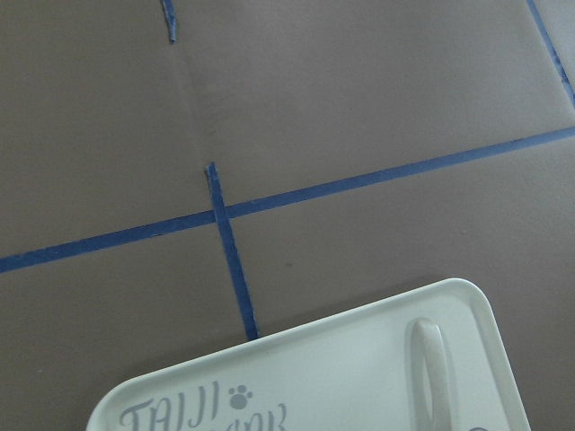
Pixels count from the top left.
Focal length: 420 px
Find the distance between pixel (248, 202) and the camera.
It's about 0.323 m away.
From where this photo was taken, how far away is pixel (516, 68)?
Roughly 0.435 m.
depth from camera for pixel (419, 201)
About 0.366 m.
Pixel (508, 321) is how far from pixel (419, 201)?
They're about 0.130 m apart.
